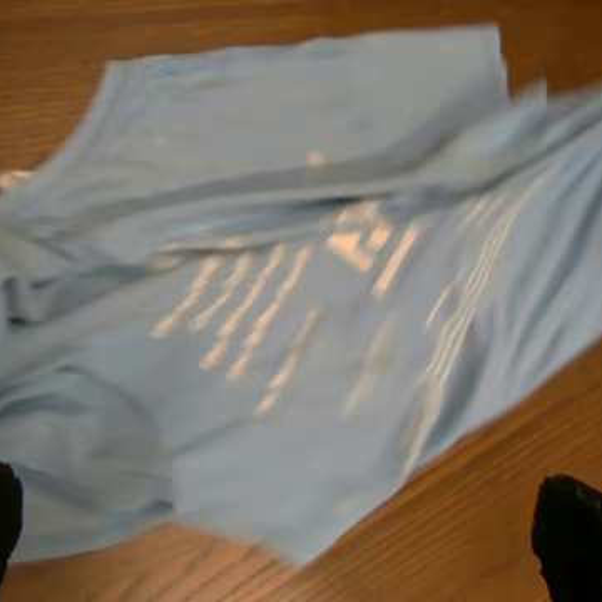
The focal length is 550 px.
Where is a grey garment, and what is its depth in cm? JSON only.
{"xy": [321, 243], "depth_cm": 42.0}
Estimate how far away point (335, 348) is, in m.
0.418
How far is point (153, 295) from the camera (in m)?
0.371
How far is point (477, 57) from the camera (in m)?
0.485
